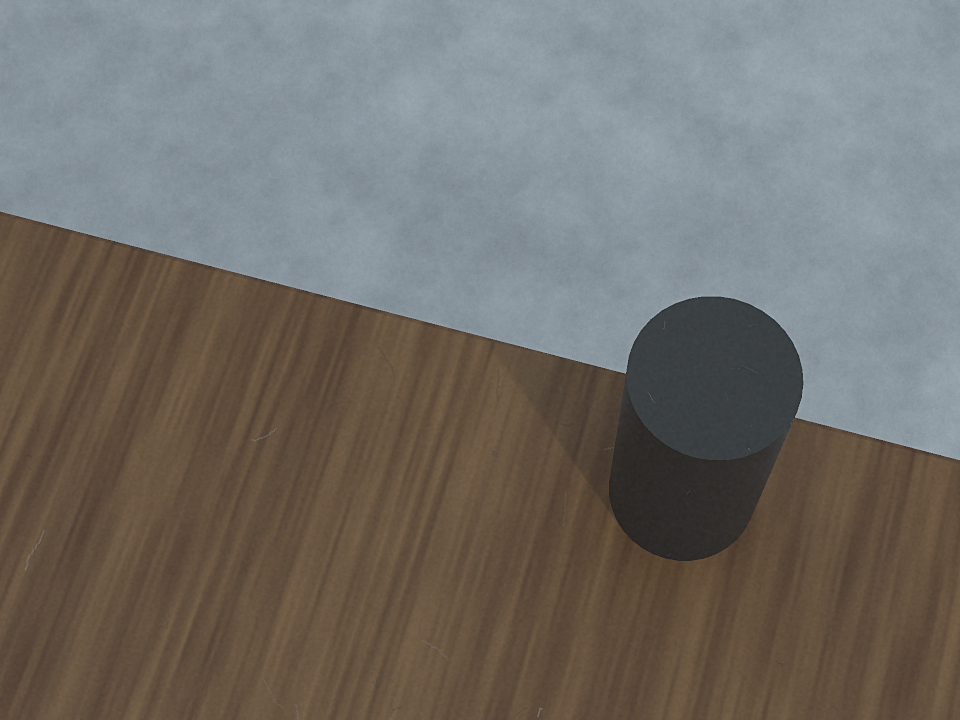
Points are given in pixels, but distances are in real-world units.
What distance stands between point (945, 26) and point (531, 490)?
1.152 meters

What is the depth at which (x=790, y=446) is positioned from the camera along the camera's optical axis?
493 millimetres

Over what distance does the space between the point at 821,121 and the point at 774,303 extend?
7.01 inches

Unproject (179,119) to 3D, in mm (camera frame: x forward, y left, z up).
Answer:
(1503, 262, 209)

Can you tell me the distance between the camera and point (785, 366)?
0.407m

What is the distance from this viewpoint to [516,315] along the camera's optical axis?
142.7 centimetres

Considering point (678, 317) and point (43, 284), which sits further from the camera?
point (43, 284)

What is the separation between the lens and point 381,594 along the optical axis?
0.479 meters

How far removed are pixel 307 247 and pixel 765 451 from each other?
1078mm

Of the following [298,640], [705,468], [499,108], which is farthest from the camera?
[499,108]

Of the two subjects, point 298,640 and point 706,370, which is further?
point 298,640

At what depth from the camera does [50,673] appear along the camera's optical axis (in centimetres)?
47.3

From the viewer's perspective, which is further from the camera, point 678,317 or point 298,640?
point 298,640

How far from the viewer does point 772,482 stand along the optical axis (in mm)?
489

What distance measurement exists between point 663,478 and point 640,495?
0.024 meters

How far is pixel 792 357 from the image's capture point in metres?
0.408

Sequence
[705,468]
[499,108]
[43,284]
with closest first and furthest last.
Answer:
1. [705,468]
2. [43,284]
3. [499,108]

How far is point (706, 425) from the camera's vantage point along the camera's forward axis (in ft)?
1.319

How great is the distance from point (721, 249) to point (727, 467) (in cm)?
105.7

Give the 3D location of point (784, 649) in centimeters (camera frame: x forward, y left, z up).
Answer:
(47.1, -8.3, -7.9)

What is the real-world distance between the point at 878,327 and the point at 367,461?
0.991m

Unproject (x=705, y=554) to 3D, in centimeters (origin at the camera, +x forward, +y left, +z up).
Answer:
(47.7, -6.2, -5.4)

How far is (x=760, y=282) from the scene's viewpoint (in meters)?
1.433
